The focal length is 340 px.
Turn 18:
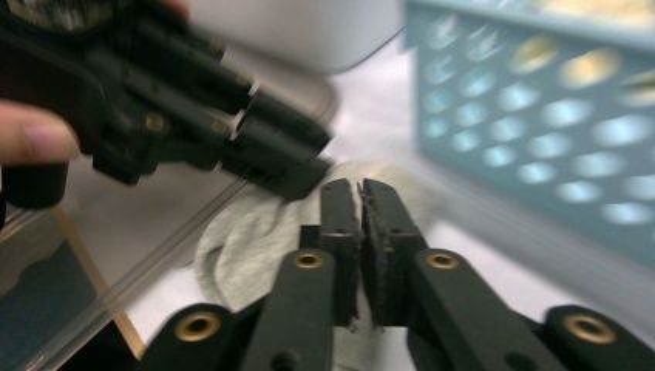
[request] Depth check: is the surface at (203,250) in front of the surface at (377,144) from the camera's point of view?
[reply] yes
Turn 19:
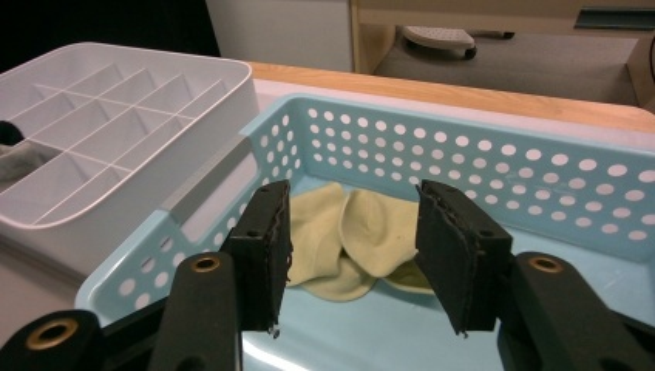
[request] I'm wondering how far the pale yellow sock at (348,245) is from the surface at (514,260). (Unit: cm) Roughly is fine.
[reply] 17 centimeters or so.
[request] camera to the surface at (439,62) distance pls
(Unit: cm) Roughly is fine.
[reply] Looks like 174 centimeters.
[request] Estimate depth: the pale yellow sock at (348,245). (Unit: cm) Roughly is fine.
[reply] I'd say 23 centimeters.
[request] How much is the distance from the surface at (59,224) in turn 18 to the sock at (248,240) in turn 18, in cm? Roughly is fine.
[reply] Best guess: 14 centimeters.
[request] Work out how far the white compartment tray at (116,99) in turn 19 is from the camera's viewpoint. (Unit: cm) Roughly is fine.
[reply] Estimated at 40 centimeters.
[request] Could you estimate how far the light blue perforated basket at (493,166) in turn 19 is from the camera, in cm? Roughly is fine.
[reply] I'd say 24 centimeters.
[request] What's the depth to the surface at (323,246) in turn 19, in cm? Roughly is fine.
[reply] The surface at (323,246) in turn 19 sits about 24 centimeters away.
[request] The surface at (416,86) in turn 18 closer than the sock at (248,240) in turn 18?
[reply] no
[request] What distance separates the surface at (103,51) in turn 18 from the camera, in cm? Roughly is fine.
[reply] Estimated at 11 centimeters.
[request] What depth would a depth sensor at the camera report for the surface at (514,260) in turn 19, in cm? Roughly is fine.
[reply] It's roughly 7 centimeters from the lens.
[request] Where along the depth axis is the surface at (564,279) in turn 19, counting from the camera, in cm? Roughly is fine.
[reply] The camera is 6 centimeters from the surface at (564,279) in turn 19.
